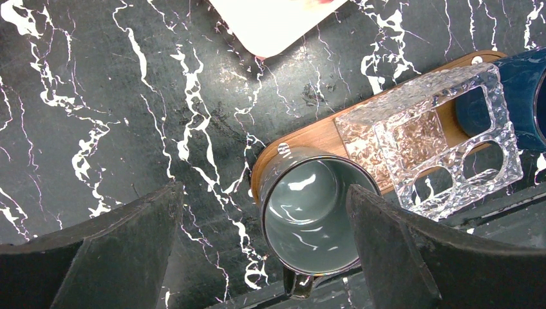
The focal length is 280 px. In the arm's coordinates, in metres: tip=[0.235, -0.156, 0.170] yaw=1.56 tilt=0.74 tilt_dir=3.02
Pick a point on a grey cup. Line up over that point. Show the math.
Grey cup: at (309, 221)
Where the gripper would land: (250, 153)
Error right in the image ≈ 0.057 m
Error up in the image ≈ -0.064 m
Image right, in the arm's axes = (cos(yaw), sin(yaw)) = (cos(1.56), sin(1.56)) = (0.011, 1.000)
Image up, in the arm's axes = (-sin(yaw), cos(yaw)) = (-1.000, 0.011)
Move = error right · image right + error up · image up = 0.057 · (0.011, 1.000) + (-0.064) · (-1.000, 0.011) = (0.065, 0.056) m
New position = tip + move = (0.235, -0.156) + (0.065, 0.056) = (0.300, -0.100) m
Distance to move = √(0.065² + 0.056²) = 0.086 m
Lined up already (within 0.02 m)? 0.086 ≥ 0.02, so no
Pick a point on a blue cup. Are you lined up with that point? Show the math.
Blue cup: at (515, 89)
Where the gripper would land: (250, 153)
Error right in the image ≈ 0.203 m
Error up in the image ≈ 0.062 m
Image right, in the arm's axes = (cos(yaw), sin(yaw)) = (cos(1.56), sin(1.56)) = (0.011, 1.000)
Image up, in the arm's axes = (-sin(yaw), cos(yaw)) = (-1.000, 0.011)
Move = error right · image right + error up · image up = 0.203 · (0.011, 1.000) + 0.062 · (-1.000, 0.011) = (-0.060, 0.204) m
New position = tip + move = (0.235, -0.156) + (-0.060, 0.204) = (0.175, 0.048) m
Distance to move = √((-0.060)² + 0.204²) = 0.213 m
Lined up (within 0.02 m)? 0.213 ≥ 0.02, so no
